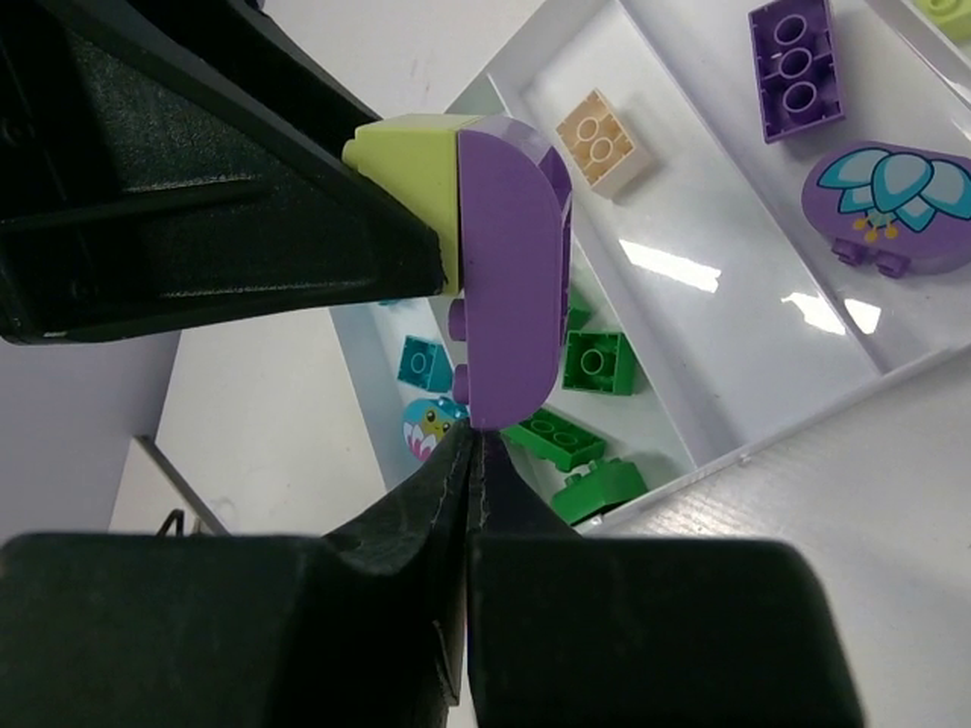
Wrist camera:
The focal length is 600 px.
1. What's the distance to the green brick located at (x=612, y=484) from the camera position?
11.1 inches, roughly.
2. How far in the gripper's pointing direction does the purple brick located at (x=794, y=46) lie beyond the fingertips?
Around 7.4 inches to go.
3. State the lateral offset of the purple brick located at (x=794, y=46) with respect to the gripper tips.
Probably 5.2 inches right.
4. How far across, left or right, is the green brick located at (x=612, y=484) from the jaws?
About 2.3 inches right, I think.
